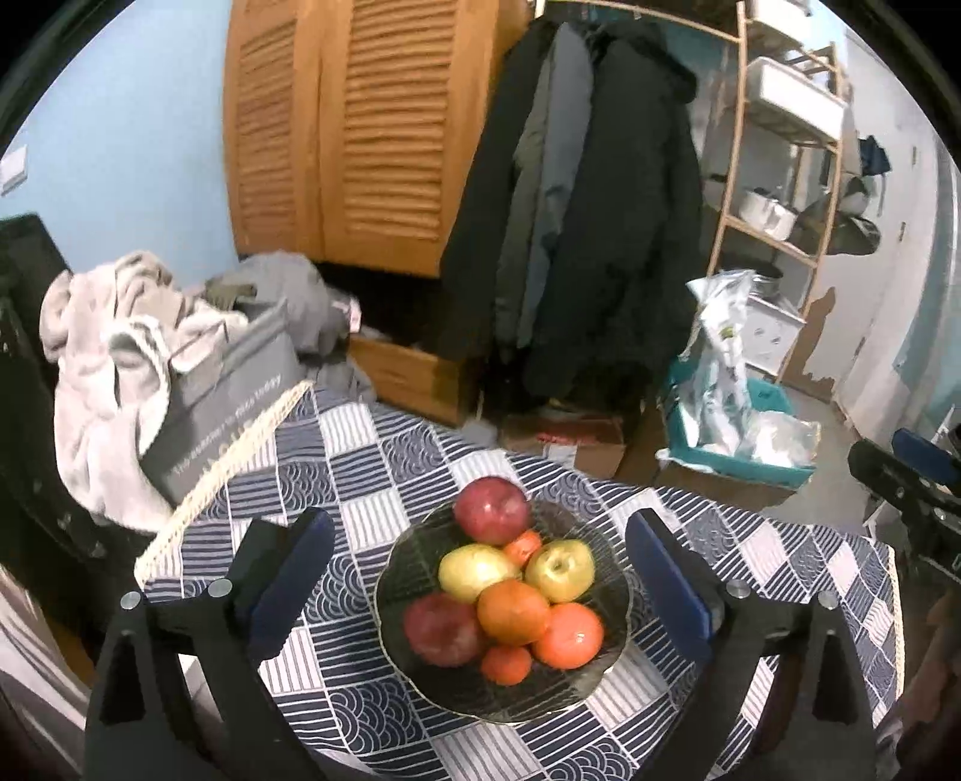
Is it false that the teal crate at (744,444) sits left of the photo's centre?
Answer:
Yes
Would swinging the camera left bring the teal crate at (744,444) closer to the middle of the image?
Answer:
No
